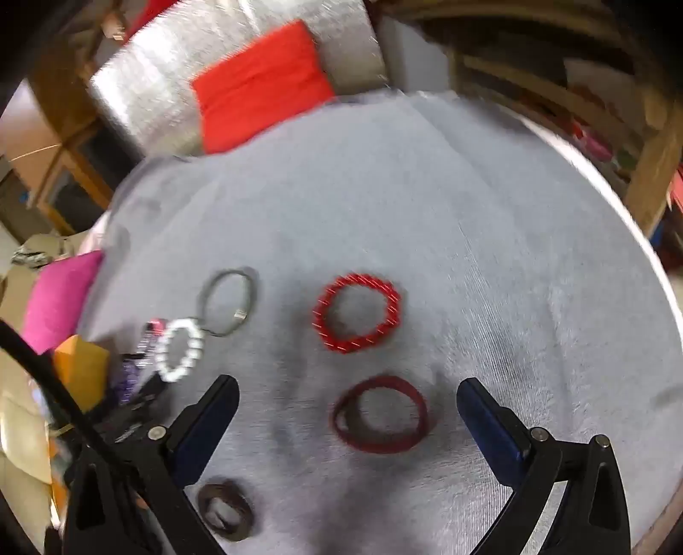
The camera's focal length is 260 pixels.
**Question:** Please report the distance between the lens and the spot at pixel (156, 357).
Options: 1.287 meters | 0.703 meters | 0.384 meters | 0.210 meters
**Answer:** 0.210 meters

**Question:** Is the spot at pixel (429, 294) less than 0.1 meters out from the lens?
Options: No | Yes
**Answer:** No

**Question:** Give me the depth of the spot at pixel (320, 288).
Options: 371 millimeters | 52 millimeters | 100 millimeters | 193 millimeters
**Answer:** 193 millimeters

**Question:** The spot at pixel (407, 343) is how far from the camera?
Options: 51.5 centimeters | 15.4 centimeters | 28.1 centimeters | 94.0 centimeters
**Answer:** 15.4 centimeters

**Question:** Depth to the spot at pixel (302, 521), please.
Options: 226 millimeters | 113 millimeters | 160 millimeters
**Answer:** 113 millimeters

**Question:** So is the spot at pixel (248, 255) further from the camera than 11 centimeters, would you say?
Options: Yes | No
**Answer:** Yes

